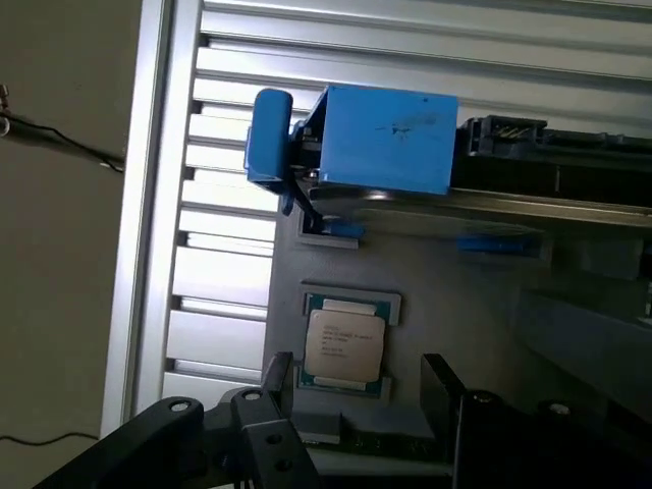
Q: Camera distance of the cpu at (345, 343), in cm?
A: 21.6
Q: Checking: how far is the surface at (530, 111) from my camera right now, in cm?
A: 23.0
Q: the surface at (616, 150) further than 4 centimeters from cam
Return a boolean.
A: true
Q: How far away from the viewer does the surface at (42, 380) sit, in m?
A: 1.072
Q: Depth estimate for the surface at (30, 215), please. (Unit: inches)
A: 41.5
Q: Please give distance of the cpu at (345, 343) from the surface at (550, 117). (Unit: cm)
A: 17.5
